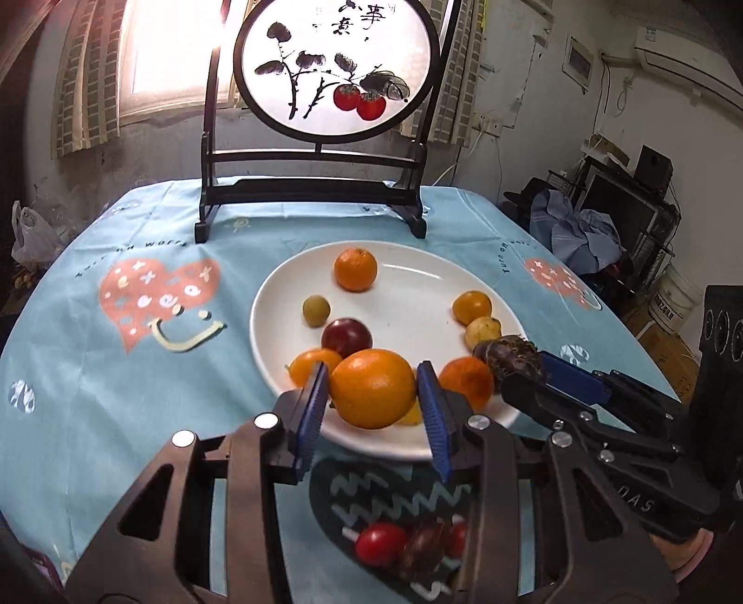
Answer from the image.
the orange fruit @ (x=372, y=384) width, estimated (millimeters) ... 37
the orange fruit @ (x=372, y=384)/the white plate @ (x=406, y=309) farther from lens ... white plate
